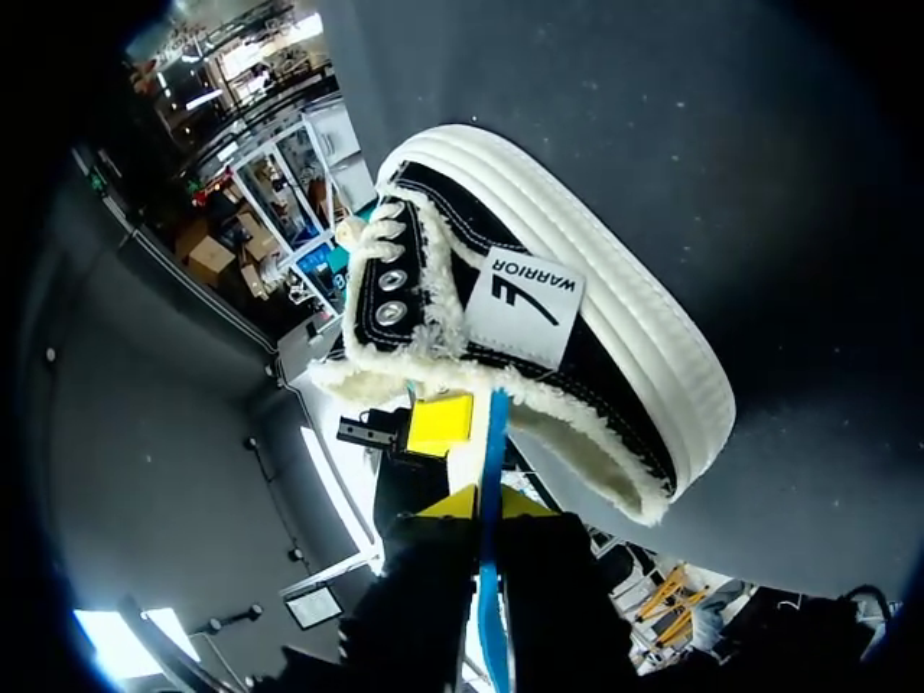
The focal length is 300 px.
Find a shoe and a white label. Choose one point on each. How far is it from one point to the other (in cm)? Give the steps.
Shoe: at (633, 404), depth ≈ 8.9 cm
White label: at (521, 311), depth ≈ 9.6 cm
Difference across the image ≈ 4.7 cm
Depth difference = 9.6 - 8.9 = 0.7 cm
Straight-line distance = sqrt(difference across the image^2 + depth difference^2) = sqrt(4.7^2 + 0.7^2) = 4.8 cm
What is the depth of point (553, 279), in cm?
9.6
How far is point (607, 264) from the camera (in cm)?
9.6
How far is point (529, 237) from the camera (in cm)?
10.4
